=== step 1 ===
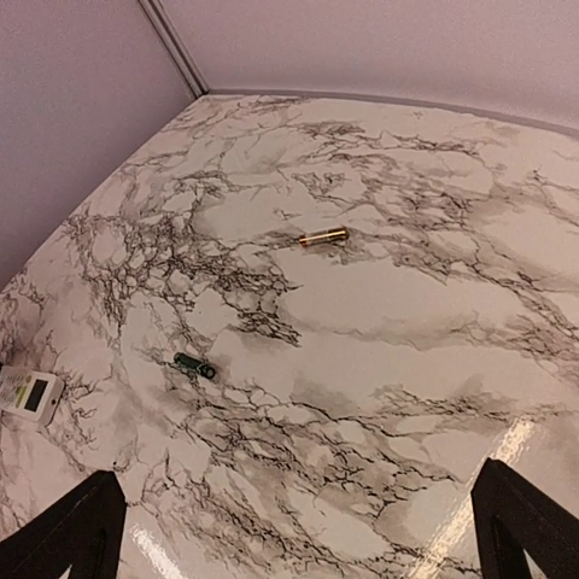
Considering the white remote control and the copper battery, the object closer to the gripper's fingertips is the copper battery.
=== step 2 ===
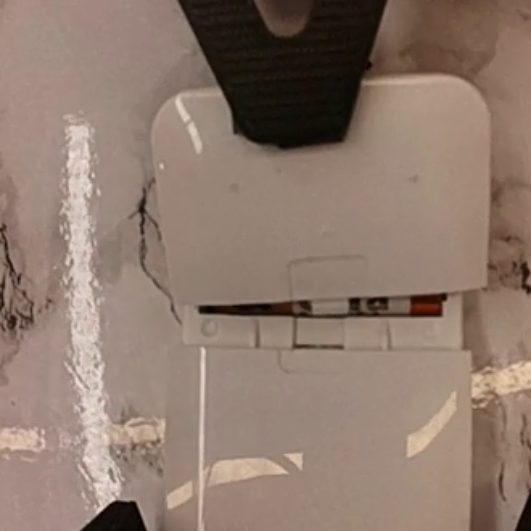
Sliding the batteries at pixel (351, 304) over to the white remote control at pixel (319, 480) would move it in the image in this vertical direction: down.
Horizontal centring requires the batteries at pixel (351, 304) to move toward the left.
